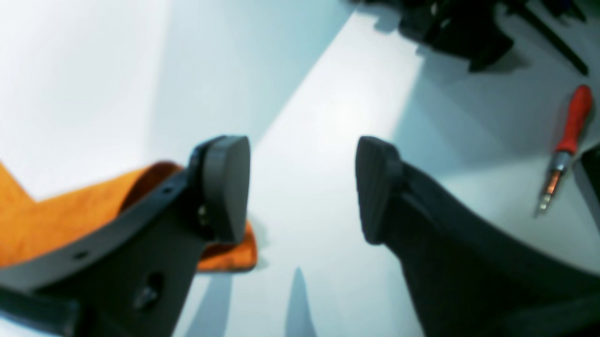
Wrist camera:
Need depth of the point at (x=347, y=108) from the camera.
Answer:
It's about 23.7 cm away.
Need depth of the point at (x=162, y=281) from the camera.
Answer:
It's about 6.9 cm away.
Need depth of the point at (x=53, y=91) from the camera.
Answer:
It's about 23.2 cm away.
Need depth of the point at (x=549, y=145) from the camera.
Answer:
It's about 23.4 cm away.
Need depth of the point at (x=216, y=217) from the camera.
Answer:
It's about 8.6 cm away.
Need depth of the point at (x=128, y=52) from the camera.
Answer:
It's about 24.3 cm away.
